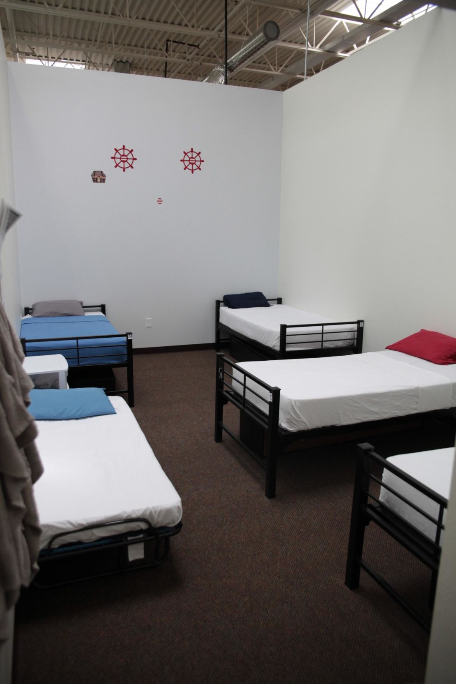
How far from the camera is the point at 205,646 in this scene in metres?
1.87

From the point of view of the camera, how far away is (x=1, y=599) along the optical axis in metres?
1.13

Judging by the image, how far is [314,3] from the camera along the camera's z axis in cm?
541

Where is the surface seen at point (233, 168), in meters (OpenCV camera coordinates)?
(0.08, -2.38, 6.43)

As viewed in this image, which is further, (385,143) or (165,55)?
(165,55)

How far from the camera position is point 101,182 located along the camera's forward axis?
5.90m

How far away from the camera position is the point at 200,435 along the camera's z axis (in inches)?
152

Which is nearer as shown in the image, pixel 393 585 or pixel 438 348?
pixel 393 585

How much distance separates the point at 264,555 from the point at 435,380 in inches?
71.9

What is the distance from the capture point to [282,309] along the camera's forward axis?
248 inches

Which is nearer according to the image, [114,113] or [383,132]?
[383,132]

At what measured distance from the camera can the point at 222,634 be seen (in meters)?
1.93

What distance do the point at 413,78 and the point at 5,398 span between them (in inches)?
179

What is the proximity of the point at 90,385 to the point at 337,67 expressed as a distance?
4.39m

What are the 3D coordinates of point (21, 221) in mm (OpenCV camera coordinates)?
(-2486, -1452, 5648)

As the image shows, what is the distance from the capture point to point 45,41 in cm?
704

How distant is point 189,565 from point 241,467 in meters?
1.08

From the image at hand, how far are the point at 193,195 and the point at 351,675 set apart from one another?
5.66m

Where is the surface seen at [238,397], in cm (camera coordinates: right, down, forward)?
(8, 42, 358)

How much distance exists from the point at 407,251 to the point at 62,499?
3.71 meters

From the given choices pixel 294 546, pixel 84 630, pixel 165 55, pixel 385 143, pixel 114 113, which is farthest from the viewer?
pixel 165 55

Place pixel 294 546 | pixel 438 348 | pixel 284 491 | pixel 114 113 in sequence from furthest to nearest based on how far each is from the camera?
pixel 114 113
pixel 438 348
pixel 284 491
pixel 294 546

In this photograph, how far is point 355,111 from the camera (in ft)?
16.5
